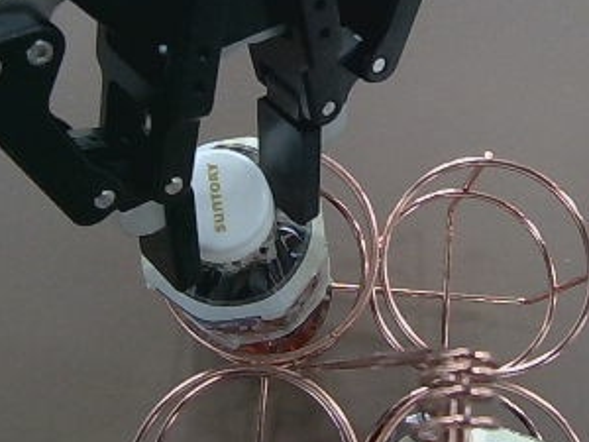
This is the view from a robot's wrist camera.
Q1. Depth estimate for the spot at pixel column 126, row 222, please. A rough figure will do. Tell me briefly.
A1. Roughly 269 mm from the viewpoint.

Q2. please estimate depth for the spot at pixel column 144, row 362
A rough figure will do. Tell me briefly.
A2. The depth is 467 mm.

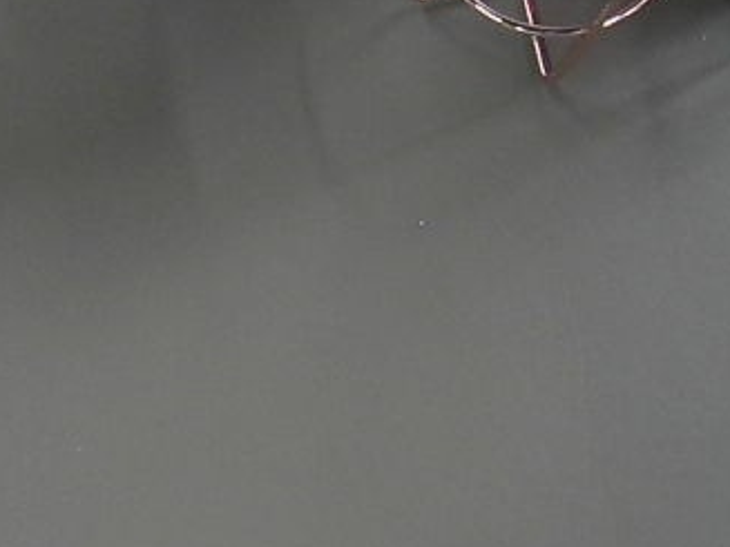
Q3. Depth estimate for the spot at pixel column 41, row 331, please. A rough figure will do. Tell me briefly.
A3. Roughly 388 mm from the viewpoint.

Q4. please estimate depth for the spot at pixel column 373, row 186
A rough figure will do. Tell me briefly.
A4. The depth is 399 mm.

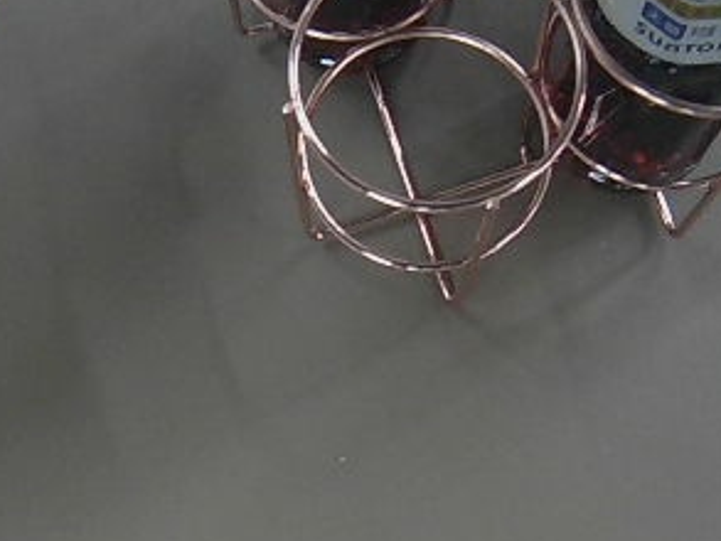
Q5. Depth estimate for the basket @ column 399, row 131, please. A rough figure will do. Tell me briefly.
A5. Roughly 462 mm from the viewpoint.

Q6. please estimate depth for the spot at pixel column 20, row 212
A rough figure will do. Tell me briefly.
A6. The depth is 455 mm.

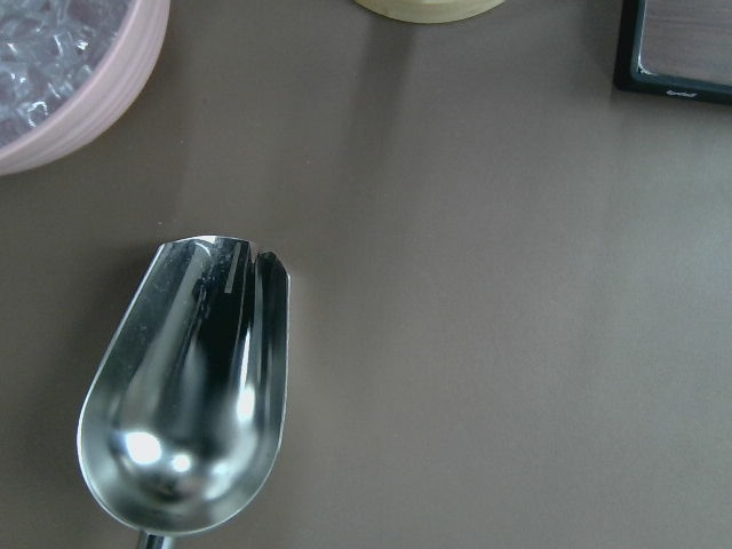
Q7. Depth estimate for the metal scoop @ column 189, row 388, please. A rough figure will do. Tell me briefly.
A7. Roughly 271 mm from the viewpoint.

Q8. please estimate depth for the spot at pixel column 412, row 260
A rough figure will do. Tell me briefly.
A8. The depth is 297 mm.

